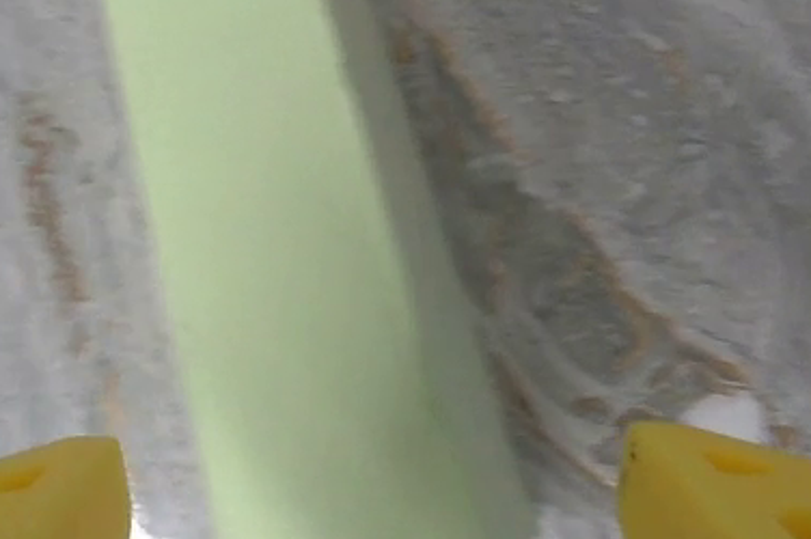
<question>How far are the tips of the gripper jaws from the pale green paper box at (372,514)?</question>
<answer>3.9 centimeters.</answer>
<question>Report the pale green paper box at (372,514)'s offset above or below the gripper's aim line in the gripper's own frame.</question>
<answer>3.2 centimeters down.</answer>
